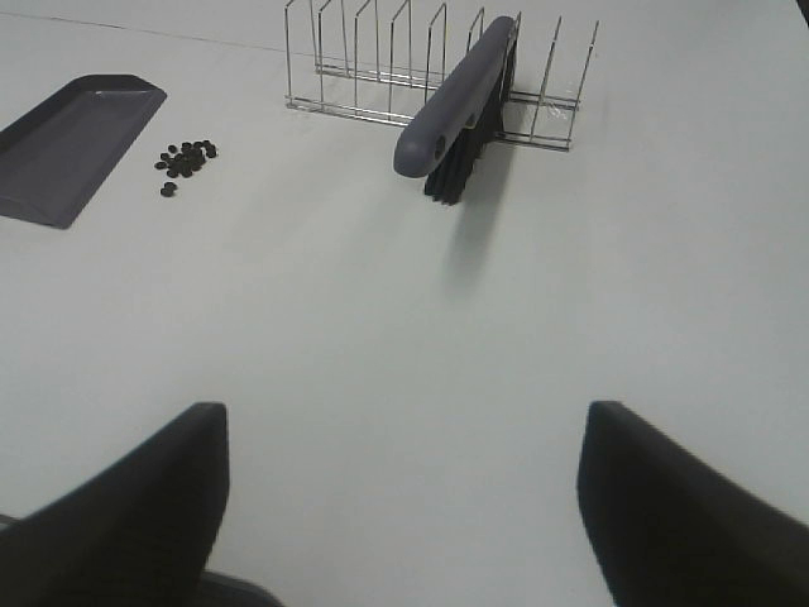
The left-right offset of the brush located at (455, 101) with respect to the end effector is 4.4 cm to the right.
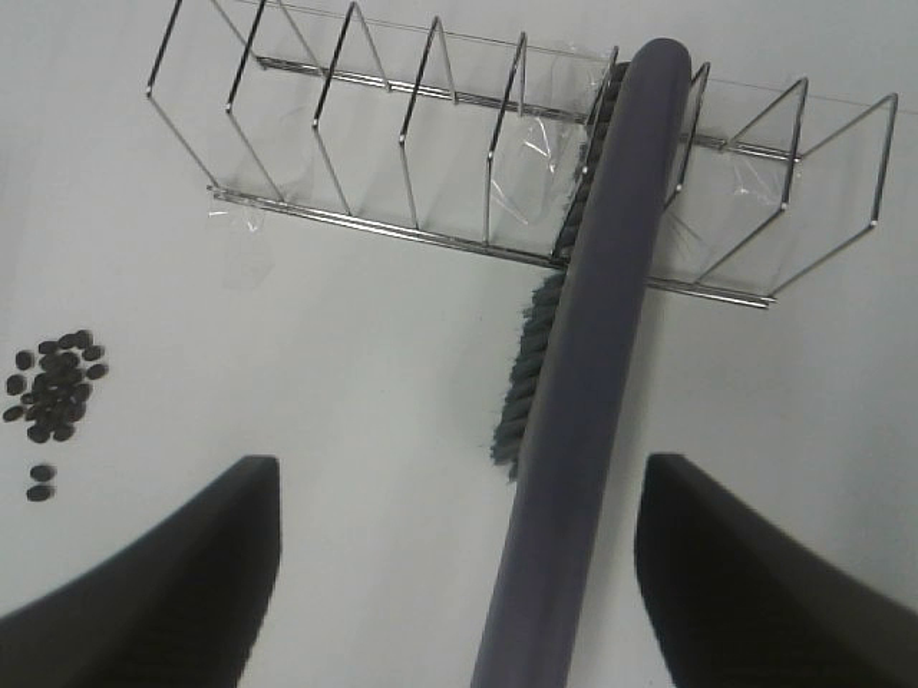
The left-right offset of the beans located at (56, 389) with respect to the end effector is 20.6 cm to the left.
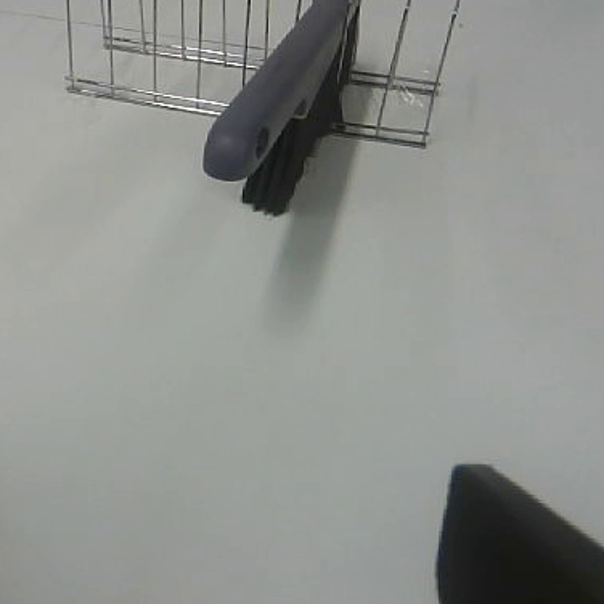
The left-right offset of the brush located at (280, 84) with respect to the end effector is 4.3 cm to the right.
